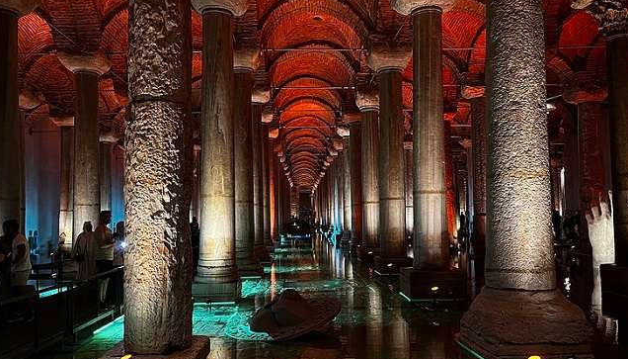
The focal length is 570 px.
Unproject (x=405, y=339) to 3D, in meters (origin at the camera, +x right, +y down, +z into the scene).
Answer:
(1.13, 1.98, 7.03)

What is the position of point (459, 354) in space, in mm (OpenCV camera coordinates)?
(1593, 1913, 6232)

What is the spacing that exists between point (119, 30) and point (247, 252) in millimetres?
7725

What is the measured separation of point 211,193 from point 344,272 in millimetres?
6066

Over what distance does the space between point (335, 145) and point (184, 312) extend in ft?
90.6

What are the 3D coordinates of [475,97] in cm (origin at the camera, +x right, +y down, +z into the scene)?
(507, -258, 1785)

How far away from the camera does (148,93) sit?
5.34 metres

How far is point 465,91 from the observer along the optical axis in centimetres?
1788

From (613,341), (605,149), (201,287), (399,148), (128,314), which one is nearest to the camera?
(128,314)

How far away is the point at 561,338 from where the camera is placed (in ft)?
18.2

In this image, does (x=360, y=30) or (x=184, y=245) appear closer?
(x=184, y=245)

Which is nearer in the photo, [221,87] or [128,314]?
[128,314]

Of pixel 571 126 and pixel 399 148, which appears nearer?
pixel 399 148

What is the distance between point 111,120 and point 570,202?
19452 mm

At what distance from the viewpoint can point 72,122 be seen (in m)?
20.8

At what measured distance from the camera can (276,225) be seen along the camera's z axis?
99.6ft

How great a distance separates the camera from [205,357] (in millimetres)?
6062

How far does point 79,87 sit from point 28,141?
11363 millimetres

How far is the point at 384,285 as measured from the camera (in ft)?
40.1

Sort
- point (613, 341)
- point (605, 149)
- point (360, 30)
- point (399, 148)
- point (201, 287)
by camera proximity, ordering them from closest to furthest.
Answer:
1. point (613, 341)
2. point (201, 287)
3. point (399, 148)
4. point (360, 30)
5. point (605, 149)

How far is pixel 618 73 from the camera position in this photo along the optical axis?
11451 millimetres

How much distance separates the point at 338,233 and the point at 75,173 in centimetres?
1992

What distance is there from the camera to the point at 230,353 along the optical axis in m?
6.41
